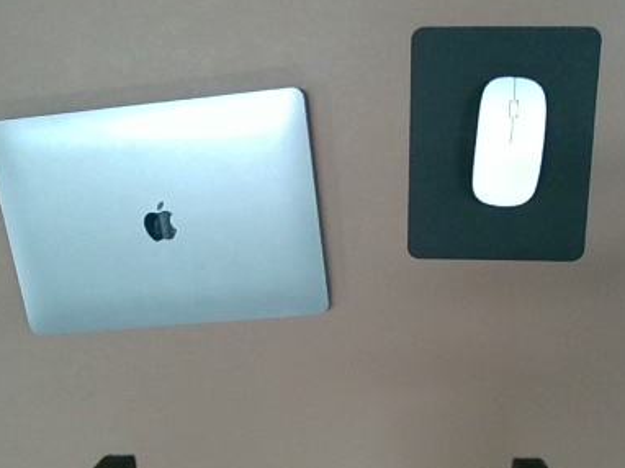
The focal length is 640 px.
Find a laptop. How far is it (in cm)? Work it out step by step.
Location: (164, 211)
Endpoints: (8, 234), (316, 199)
Size in the image = √((316 − 8)² + (234 − 199)²) = 310 px
Real size ≈ 30.5 cm
Depth = focal length × real size ÷ size in the image = 640 × 30.5 ÷ 310 = 63.0 cm
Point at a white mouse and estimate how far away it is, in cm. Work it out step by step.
Location: (512, 112)
Endpoints: (502, 207), (517, 77)
Size in the image = √((517 − 502)² + (207 − 77)²) = 131 px
Real size ≈ 11.3 cm
Depth = focal length × real size ÷ size in the image = 640 × 11.3 ÷ 131 = 55.2 cm
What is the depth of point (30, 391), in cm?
65.7
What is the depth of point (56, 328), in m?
0.637
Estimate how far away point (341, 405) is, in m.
0.641
